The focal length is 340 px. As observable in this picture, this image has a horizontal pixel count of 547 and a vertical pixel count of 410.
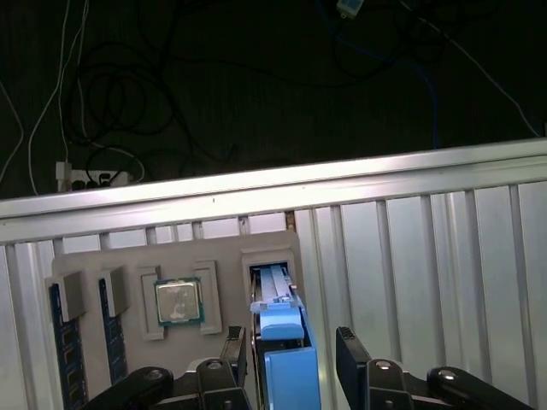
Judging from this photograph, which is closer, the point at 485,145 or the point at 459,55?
the point at 485,145

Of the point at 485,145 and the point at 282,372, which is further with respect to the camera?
the point at 485,145

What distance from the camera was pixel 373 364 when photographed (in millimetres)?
108

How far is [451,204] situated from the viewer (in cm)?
29.4

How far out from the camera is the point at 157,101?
3.589 ft

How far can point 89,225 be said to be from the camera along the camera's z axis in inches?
11.20

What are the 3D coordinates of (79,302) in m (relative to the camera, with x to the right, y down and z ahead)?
(-0.156, 0.075, 0.269)

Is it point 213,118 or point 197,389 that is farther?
point 213,118

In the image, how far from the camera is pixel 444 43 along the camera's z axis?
3.682 feet

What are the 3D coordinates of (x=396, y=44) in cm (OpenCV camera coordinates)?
(40.9, -54.9, 111.6)

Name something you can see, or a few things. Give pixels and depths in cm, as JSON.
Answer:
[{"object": "grey tray", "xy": [221, 252], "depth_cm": 28.3}]

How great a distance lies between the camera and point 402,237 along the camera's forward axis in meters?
0.294

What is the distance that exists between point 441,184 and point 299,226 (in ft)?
0.423

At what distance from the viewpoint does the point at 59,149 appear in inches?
43.18

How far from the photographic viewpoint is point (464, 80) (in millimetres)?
1131

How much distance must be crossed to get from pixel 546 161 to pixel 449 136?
36.94 inches

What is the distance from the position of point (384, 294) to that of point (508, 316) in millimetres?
115

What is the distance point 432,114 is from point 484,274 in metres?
0.980
